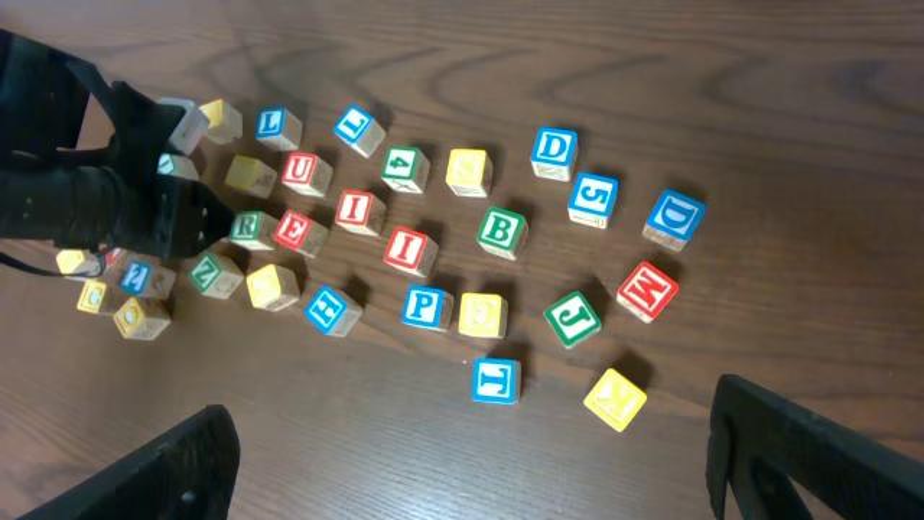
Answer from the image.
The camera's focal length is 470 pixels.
Q: Let me check the distance from the yellow cube at (x=614, y=399) to the yellow-faced cube at (x=482, y=309).
A: 108 mm.
Q: How far should the jaws open to grab the block at (x=646, y=293)?
A: 29 mm.
Q: I need the width of the yellow-faced cube at (x=482, y=309).
A: 33 mm.
